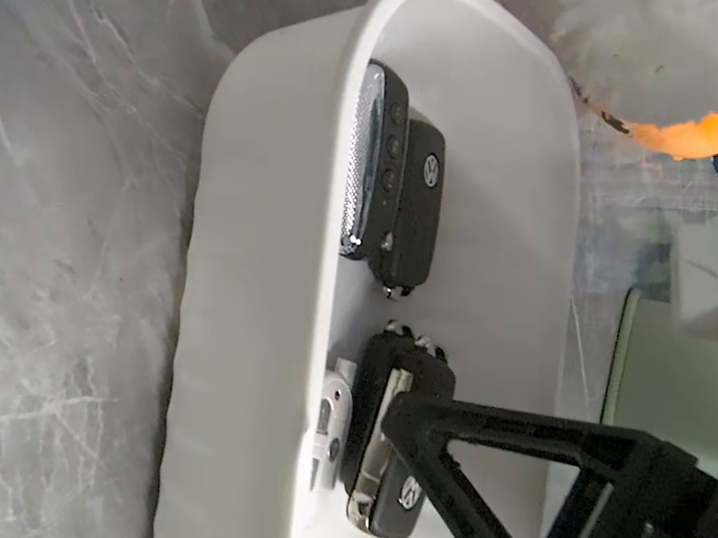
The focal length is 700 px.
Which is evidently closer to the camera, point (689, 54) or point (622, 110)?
point (689, 54)

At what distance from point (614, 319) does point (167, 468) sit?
1.500 ft

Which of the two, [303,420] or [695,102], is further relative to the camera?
[695,102]

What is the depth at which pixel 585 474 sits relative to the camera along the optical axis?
0.661 feet

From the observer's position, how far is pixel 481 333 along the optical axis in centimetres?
31.1

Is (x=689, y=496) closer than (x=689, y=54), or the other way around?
(x=689, y=496)

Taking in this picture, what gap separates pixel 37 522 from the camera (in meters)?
0.180

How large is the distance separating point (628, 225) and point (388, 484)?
41.4cm

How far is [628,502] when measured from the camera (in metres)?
0.198

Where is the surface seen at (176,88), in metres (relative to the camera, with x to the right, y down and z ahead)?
(-0.057, -0.051, 0.202)

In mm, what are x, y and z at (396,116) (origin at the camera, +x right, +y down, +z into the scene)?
(11, -53, 261)

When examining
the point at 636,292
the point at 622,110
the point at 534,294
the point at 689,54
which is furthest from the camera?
the point at 636,292

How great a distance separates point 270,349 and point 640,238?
1.712 feet

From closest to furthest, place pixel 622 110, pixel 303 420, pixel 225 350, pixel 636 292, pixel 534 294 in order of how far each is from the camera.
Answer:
1. pixel 303 420
2. pixel 225 350
3. pixel 622 110
4. pixel 534 294
5. pixel 636 292

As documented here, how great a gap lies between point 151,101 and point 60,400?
0.273ft

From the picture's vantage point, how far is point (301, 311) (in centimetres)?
16.8

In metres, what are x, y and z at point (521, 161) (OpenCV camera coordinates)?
(0.063, -0.042, 0.299)

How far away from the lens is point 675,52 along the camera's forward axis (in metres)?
0.241

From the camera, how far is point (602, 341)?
1.867 feet

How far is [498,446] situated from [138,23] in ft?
0.526

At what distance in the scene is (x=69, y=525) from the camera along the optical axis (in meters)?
0.188

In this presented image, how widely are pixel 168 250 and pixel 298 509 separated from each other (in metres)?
0.083

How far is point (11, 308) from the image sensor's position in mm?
166
